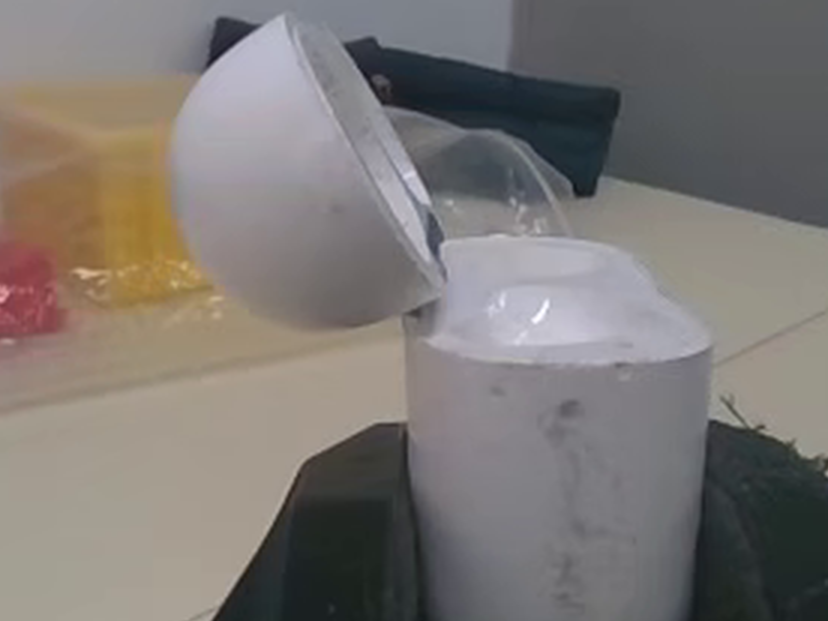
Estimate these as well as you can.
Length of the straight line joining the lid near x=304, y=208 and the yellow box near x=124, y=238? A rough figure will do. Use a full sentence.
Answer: The straight-line distance between the lid near x=304, y=208 and the yellow box near x=124, y=238 is 42cm.
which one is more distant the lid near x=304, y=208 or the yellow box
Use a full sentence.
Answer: Between the lid near x=304, y=208 and the yellow box, the more distant from the lens is the yellow box.
